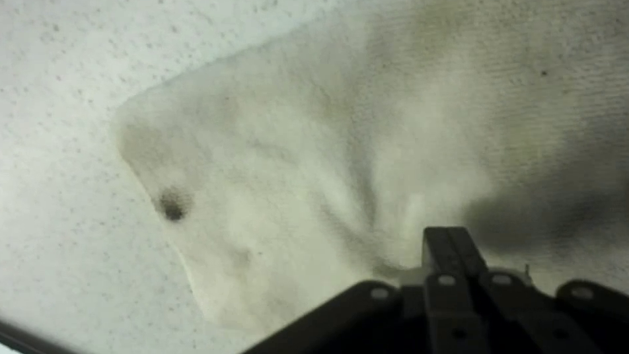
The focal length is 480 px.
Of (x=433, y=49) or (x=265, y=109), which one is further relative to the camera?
(x=265, y=109)

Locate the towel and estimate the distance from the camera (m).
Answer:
(285, 150), 0.199 m

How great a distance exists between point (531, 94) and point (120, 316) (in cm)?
25.0

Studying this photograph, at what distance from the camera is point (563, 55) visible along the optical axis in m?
0.152

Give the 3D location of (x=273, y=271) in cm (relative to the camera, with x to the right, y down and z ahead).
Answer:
(-2.0, 4.6, 23.6)

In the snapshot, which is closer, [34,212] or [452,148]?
[452,148]

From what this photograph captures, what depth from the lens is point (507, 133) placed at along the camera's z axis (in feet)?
0.555

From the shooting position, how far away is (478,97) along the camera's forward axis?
166 millimetres

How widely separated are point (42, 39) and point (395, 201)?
0.156m

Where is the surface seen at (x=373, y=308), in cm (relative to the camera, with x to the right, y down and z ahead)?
(1.4, 3.1, 11.2)

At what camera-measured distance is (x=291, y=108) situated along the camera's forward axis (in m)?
0.189

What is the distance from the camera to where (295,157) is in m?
0.200

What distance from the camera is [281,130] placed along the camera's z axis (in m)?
0.195

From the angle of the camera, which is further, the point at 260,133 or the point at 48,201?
the point at 48,201

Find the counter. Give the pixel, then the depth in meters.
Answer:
(28, 90), 0.222 meters

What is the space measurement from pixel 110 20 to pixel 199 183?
0.073m

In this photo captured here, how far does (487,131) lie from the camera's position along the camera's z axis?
0.171 meters

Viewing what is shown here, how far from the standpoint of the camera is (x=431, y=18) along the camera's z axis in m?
0.158

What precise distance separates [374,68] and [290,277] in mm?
113
